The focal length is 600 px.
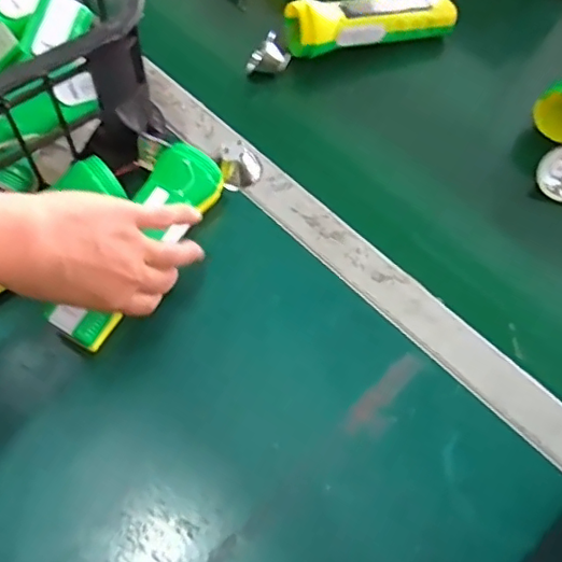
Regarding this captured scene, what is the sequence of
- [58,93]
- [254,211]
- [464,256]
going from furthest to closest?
1. [464,256]
2. [254,211]
3. [58,93]

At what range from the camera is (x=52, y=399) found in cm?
41.5

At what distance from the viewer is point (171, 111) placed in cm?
53.2

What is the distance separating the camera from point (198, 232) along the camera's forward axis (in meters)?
0.47

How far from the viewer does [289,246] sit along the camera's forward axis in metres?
0.47

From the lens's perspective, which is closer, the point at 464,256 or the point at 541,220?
the point at 541,220

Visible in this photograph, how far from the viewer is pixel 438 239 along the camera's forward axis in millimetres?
647

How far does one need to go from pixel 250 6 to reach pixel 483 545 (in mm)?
559

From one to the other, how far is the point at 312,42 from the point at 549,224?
0.28 meters

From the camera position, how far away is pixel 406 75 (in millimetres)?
632

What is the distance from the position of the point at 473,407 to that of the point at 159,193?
0.872 feet

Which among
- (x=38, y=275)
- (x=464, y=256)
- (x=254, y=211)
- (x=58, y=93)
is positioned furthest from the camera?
(x=464, y=256)

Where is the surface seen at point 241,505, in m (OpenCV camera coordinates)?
(-0.025, 0.140, 0.384)

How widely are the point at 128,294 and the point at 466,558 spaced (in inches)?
10.22

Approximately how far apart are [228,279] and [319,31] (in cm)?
25.6

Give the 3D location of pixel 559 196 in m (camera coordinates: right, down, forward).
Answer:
(0.235, -0.072, 0.510)

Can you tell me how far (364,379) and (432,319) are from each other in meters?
0.07

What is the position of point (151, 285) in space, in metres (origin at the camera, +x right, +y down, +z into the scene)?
(-0.085, 0.003, 0.395)

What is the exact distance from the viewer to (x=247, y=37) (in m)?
0.63

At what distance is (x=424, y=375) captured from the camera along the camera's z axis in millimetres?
421

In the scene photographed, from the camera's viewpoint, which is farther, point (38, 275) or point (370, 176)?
point (370, 176)

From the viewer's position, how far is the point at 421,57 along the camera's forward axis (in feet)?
2.05
